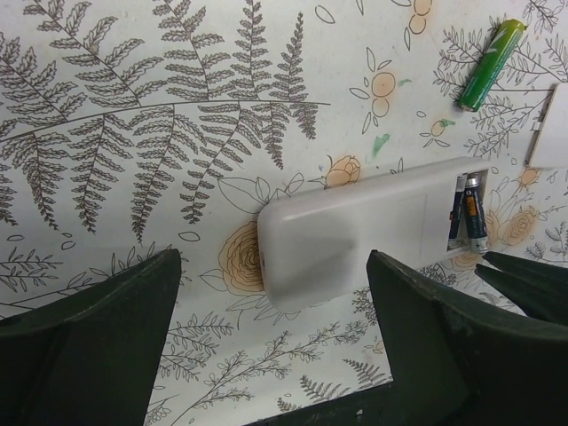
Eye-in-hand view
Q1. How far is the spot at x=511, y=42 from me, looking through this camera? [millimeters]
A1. 162

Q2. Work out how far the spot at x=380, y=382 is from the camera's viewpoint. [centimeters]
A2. 24.2

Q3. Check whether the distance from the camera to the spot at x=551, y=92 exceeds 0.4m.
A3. No

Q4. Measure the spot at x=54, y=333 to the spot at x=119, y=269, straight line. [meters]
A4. 0.082

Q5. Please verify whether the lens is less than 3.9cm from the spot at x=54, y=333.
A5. No

